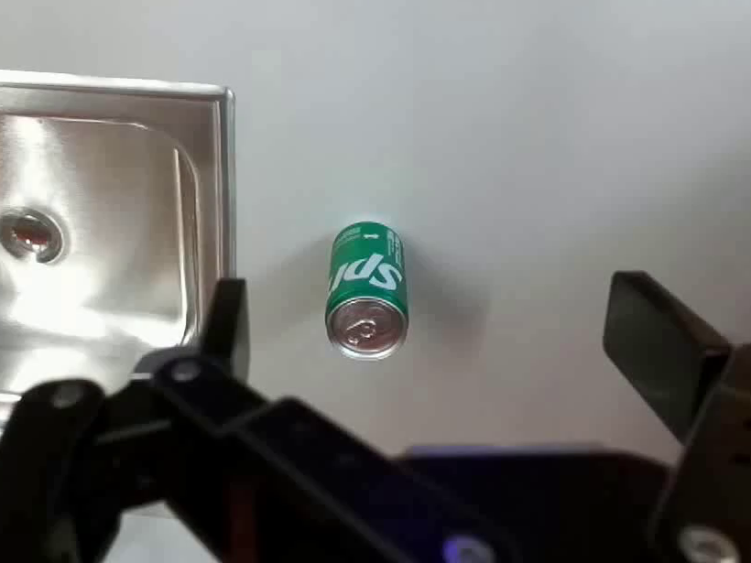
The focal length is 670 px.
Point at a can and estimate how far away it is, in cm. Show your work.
Pixel: (367, 275)
Opposite edges: (366, 221), (366, 359)
Size in the image = 359 - 221 = 138 px
Real size: about 10.6 cm
Depth = focal length * real size / size in the image = 670 * 10.6 / 138 = 51.5 cm
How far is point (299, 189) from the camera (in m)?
0.521
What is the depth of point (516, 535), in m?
0.082
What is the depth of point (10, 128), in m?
0.591
